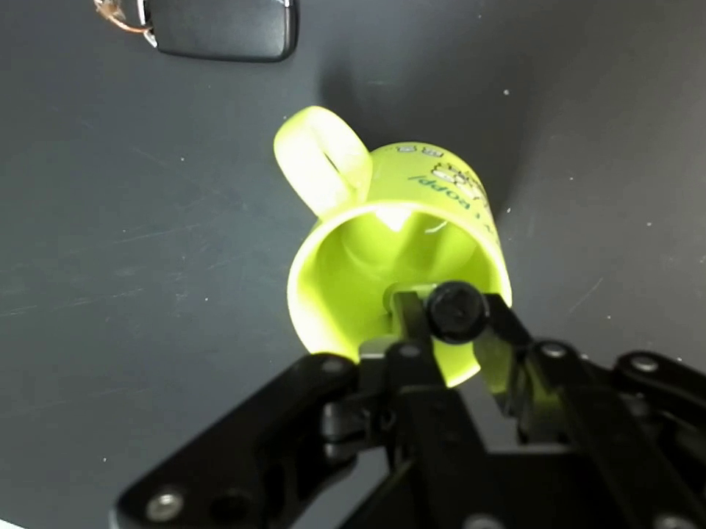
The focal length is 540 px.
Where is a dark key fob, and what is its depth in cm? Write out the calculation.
Pixel: (223, 30)
Edges: (152, 30), (296, 30)
Size in the image = 296 - 152 = 144 px
Real size: about 6.9 cm
Depth = focal length * real size / size in the image = 540 * 6.9 / 144 = 25.9 cm
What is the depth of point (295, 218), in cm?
30.4
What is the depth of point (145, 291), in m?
0.341
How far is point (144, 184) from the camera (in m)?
0.307
